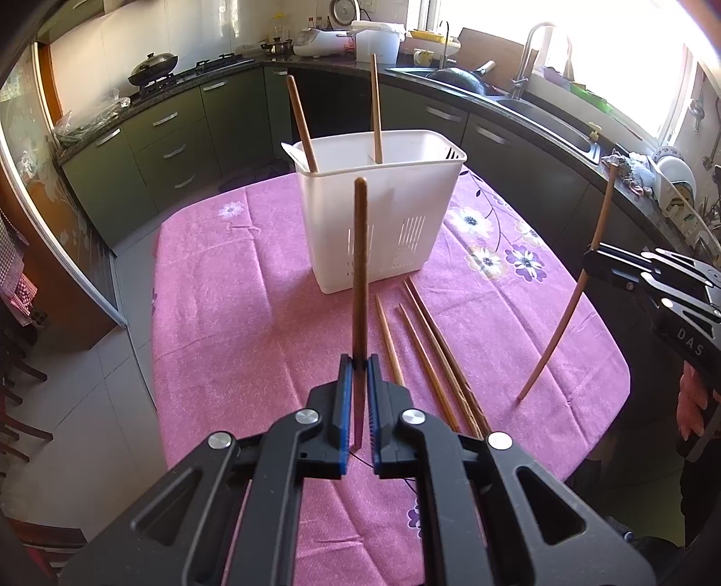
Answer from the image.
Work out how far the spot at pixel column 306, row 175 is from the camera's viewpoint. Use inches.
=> The spot at pixel column 306, row 175 lies at roughly 7.0 in from the camera.
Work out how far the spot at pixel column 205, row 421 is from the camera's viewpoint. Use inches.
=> The spot at pixel column 205, row 421 lies at roughly 8.8 in from the camera.
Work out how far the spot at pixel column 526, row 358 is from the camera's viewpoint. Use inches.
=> The spot at pixel column 526, row 358 lies at roughly 10.8 in from the camera.
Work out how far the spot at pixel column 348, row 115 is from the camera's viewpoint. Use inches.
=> The spot at pixel column 348, row 115 lies at roughly 40.0 in from the camera.
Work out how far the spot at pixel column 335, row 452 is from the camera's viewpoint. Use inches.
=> The spot at pixel column 335, row 452 lies at roughly 2.7 in from the camera.
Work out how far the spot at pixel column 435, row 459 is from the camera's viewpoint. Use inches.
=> The spot at pixel column 435, row 459 lies at roughly 2.4 in from the camera.
